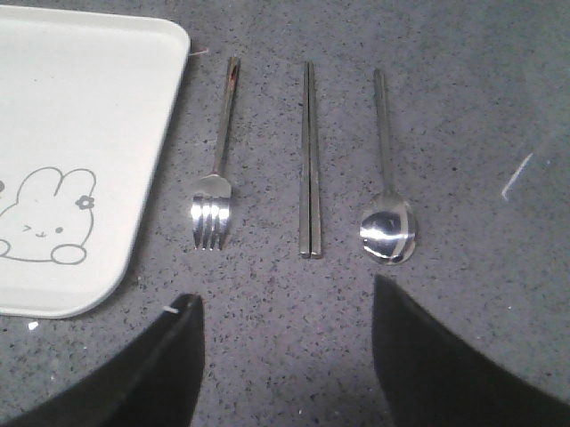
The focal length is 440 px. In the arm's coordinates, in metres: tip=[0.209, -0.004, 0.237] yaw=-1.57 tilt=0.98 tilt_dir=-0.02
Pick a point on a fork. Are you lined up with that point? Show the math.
Fork: pixel (212, 189)
Where the gripper would land if lowered straight down: (286, 417)
Offset right in the picture ≈ -0.049 m
Offset up in the picture ≈ 0.140 m
Picture right, in the arm's axes = (cos(yaw), sin(yaw)) = (cos(-1.57), sin(-1.57)) = (0.001, -1.000)
Picture up, in the arm's axes = (-sin(yaw), cos(yaw)) = (1.000, 0.001)
Move = offset right × picture right + offset up × picture up = -0.049 × (0.001, -1.000) + 0.140 × (1.000, 0.001) = (0.140, 0.049) m
Target = tip + move = (0.209, -0.004) + (0.140, 0.049) = (0.349, 0.045) m
Distance to move = √(0.140² + 0.049²) = 0.148 m
Lined up (within 0.02 m)? 0.148 ≥ 0.02, so no
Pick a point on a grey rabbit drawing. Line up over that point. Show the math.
Grey rabbit drawing: pixel (46, 227)
Where the gripper would land if lowered straight down: (286, 417)
Offset right in the picture ≈ -0.149 m
Offset up in the picture ≈ 0.108 m
Picture right, in the arm's axes = (cos(yaw), sin(yaw)) = (cos(-1.57), sin(-1.57)) = (0.001, -1.000)
Picture up, in the arm's axes = (-sin(yaw), cos(yaw)) = (1.000, 0.001)
Move = offset right × picture right + offset up × picture up = -0.149 × (0.001, -1.000) + 0.108 × (1.000, 0.001) = (0.108, 0.149) m
Target = tip + move = (0.209, -0.004) + (0.108, 0.149) = (0.317, 0.145) m
Distance to move = √(0.108² + 0.149²) = 0.184 m
Lined up before moving (within 0.02 m)? 0.184 ≥ 0.02, so no
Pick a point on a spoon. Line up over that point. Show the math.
Spoon: pixel (388, 221)
Where the gripper would land if lowered straight down: (286, 417)
Offset right in the picture ≈ 0.069 m
Offset up in the picture ≈ 0.117 m
Picture right, in the arm's axes = (cos(yaw), sin(yaw)) = (cos(-1.57), sin(-1.57)) = (0.001, -1.000)
Picture up, in the arm's axes = (-sin(yaw), cos(yaw)) = (1.000, 0.001)
Move = offset right × picture right + offset up × picture up = 0.069 × (0.001, -1.000) + 0.117 × (1.000, 0.001) = (0.117, -0.069) m
Target = tip + move = (0.209, -0.004) + (0.117, -0.069) = (0.326, -0.073) m
Distance to move = √(0.117² + (-0.069)²) = 0.136 m
Lined up before moving (within 0.02 m)? 0.136 ≥ 0.02, so no
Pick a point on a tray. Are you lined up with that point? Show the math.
Tray: pixel (90, 80)
Where the gripper would land if lowered straight down: (286, 417)
Offset right in the picture ≈ -0.154 m
Offset up in the picture ≈ 0.243 m
Picture right, in the arm's axes = (cos(yaw), sin(yaw)) = (cos(-1.57), sin(-1.57)) = (0.001, -1.000)
Picture up, in the arm's axes = (-sin(yaw), cos(yaw)) = (1.000, 0.001)
Move = offset right × picture right + offset up × picture up = -0.154 × (0.001, -1.000) + 0.243 × (1.000, 0.001) = (0.243, 0.154) m
Target = tip + move = (0.209, -0.004) + (0.243, 0.154) = (0.452, 0.150) m
Distance to move = √(0.243² + 0.154²) = 0.288 m
Lined up (within 0.02 m)? 0.288 ≥ 0.02, so no
